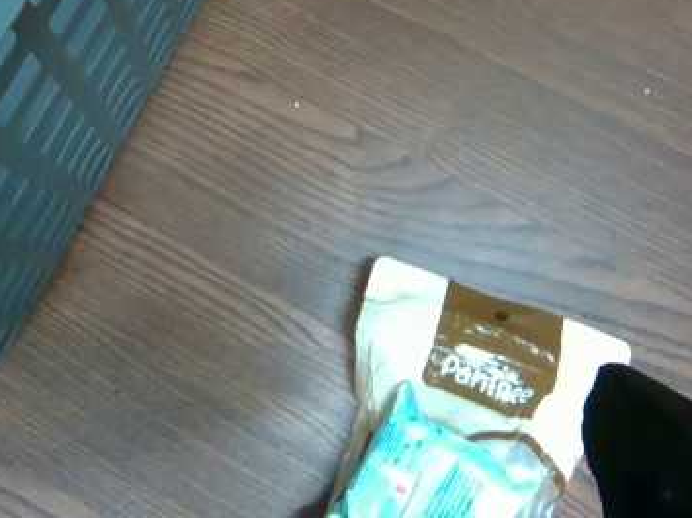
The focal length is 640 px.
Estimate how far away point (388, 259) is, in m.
0.398
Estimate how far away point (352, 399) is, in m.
0.388
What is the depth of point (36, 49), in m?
0.219
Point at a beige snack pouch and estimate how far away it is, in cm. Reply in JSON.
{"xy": [487, 362], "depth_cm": 35.5}
